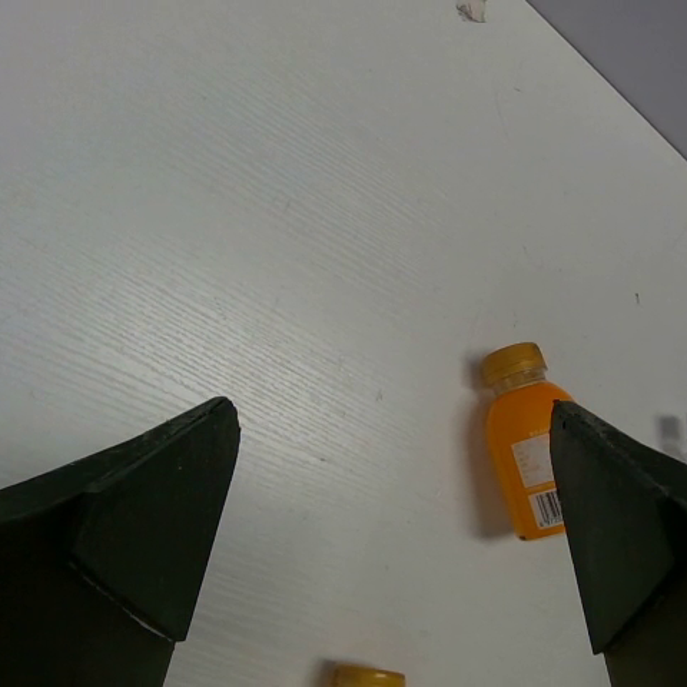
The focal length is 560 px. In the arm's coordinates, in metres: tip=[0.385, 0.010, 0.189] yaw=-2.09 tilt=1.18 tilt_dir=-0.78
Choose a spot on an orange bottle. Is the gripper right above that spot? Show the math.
Orange bottle: at (515, 368)
Where the gripper would land: (228, 440)
Offset right in the picture ≈ 0.164 m
Offset up in the picture ≈ 0.049 m
Picture right, in the arm's axes = (cos(yaw), sin(yaw)) = (cos(-2.09), sin(-2.09)) = (-0.496, -0.868)
Picture up, in the arm's axes = (-sin(yaw), cos(yaw)) = (0.868, -0.496)
Move = offset right × picture right + offset up × picture up = 0.164 × (-0.496, -0.868) + 0.049 × (0.868, -0.496) = (-0.039, -0.167) m
Target = tip + move = (0.385, 0.010) + (-0.039, -0.167) = (0.346, -0.157) m
Distance to move = √((-0.039)² + (-0.167)²) = 0.171 m
Lined up (within 0.02 m)? 0.171 ≥ 0.02, so no
